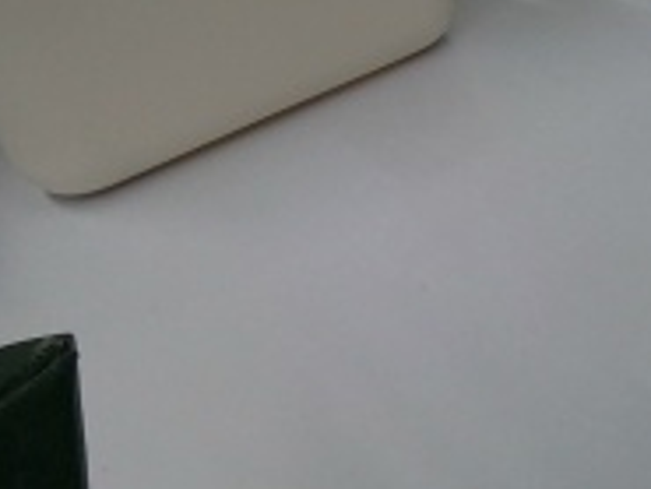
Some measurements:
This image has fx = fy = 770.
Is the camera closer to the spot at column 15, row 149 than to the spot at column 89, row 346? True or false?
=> false
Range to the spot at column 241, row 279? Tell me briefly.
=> The spot at column 241, row 279 sits about 30.3 centimetres away.
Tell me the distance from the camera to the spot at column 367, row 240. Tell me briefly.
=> I'd say 30.6 centimetres.
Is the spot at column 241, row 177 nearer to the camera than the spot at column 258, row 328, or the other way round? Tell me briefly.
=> The spot at column 258, row 328, I think.
